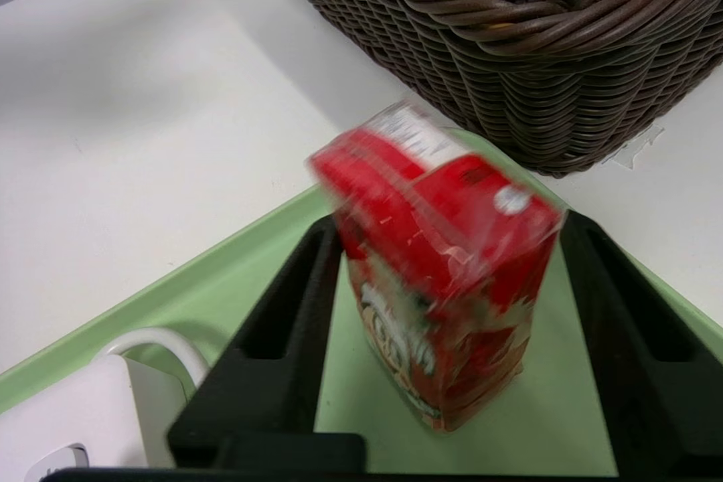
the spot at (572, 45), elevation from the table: 9.5 cm
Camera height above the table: 15.6 cm
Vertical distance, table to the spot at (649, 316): 6.5 cm
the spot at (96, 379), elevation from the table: 3.3 cm
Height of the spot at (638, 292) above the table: 6.4 cm
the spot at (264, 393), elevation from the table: 8.8 cm
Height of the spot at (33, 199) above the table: 0.0 cm
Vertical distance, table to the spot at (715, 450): 8.0 cm
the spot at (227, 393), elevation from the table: 8.9 cm
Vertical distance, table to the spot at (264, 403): 8.9 cm
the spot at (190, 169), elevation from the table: 0.0 cm
